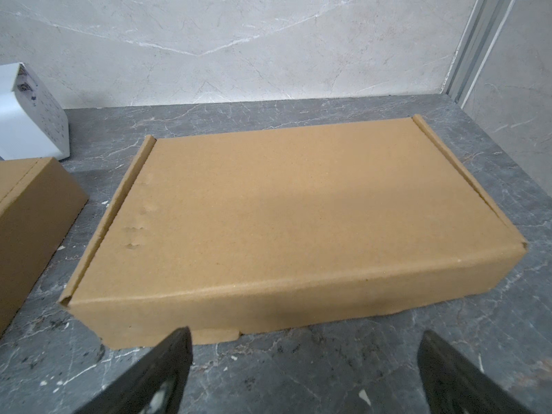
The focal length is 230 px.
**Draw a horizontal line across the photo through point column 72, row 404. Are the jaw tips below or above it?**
above

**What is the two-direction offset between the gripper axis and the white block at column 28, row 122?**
29.2 centimetres left and 5.2 centimetres up

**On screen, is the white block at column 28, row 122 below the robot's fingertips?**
no

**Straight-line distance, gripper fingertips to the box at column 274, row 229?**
7.3 centimetres

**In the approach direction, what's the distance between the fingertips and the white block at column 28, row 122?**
20.2 centimetres

